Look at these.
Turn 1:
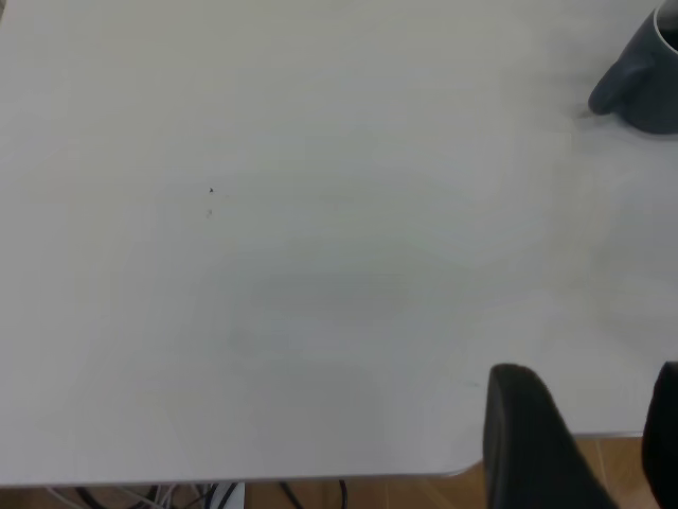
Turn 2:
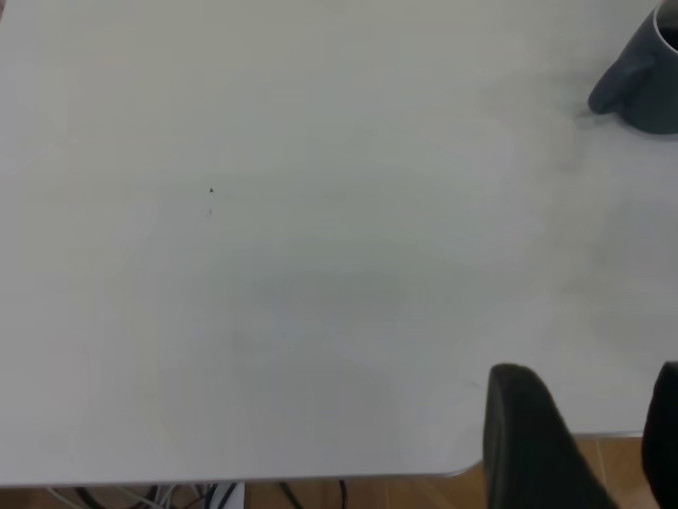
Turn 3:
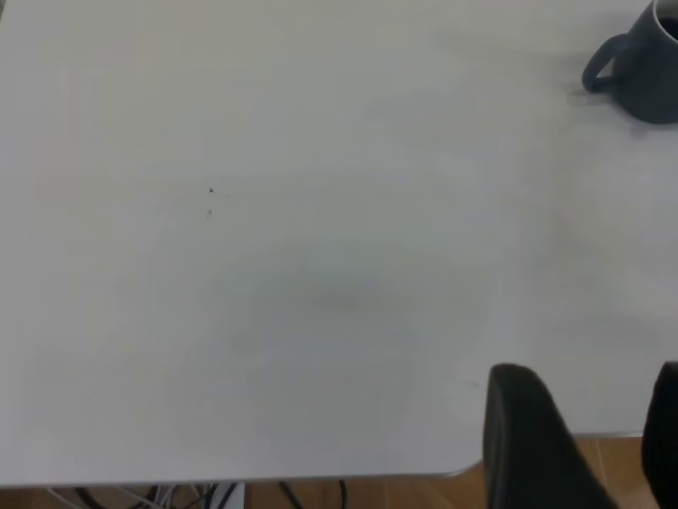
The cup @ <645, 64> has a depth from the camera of 505 mm.
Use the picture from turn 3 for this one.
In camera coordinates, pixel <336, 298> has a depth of 499 mm.
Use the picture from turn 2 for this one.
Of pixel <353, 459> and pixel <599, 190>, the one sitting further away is pixel <599, 190>.
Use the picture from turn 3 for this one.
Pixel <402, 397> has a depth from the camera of 467 mm.
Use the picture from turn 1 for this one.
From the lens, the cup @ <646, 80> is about 515 mm away.
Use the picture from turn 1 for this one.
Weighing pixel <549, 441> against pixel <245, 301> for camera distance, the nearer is pixel <549, 441>.
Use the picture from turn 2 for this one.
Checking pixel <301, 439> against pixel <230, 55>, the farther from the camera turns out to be pixel <230, 55>.
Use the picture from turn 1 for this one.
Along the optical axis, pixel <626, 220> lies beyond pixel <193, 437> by 73 mm.
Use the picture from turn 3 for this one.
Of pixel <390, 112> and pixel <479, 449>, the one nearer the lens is pixel <479, 449>.
